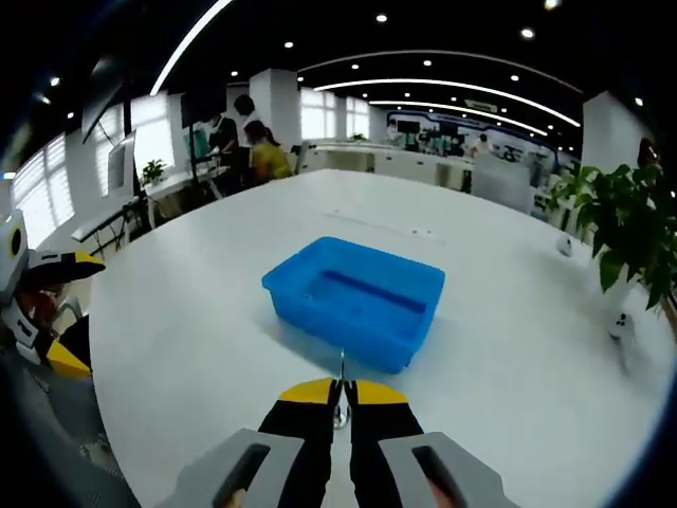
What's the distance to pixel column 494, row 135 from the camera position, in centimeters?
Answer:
338.6 cm from the camera.
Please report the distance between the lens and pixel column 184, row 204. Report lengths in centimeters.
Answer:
Depth: 210.7 cm.
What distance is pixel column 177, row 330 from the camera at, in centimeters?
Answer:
Roughly 21.9 cm.
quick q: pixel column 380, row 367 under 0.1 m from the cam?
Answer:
no
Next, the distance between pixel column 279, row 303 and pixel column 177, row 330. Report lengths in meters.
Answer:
Estimated: 0.148 m.
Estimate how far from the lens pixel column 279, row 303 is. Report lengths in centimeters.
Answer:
Pixel column 279, row 303 sits about 23.0 cm away.
